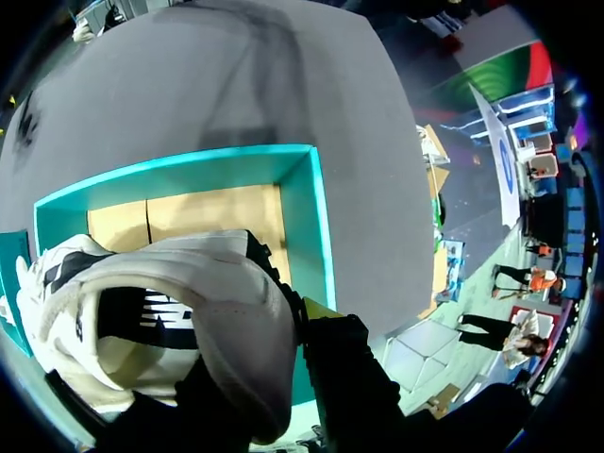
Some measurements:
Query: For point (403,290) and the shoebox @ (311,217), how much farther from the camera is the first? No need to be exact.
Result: 8in
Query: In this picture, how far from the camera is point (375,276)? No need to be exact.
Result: 14in
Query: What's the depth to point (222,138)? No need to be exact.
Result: 11in
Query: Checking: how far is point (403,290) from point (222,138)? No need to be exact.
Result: 19in
